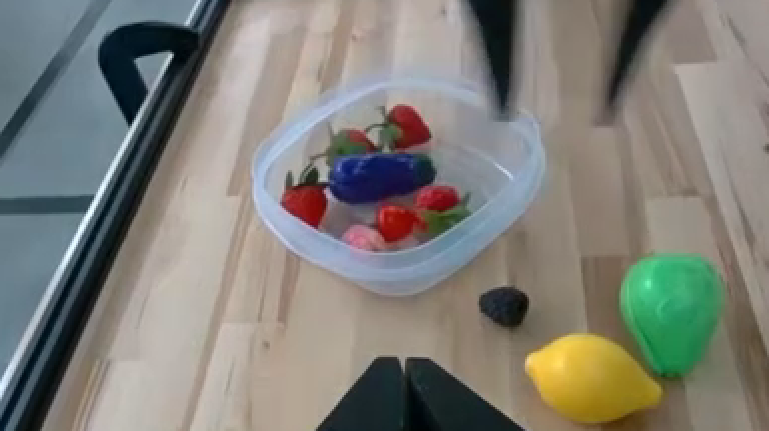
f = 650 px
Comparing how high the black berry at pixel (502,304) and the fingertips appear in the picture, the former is higher.
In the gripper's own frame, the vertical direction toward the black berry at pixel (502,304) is down.
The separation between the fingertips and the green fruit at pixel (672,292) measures 0.255 meters.
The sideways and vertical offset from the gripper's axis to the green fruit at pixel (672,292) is 0.146 meters to the right and 0.059 meters down.
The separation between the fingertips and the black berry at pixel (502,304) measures 0.276 meters.
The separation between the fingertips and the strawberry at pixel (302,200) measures 0.357 meters.
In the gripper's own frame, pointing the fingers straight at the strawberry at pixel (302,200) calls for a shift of 0.048 meters to the left and 0.047 meters down.
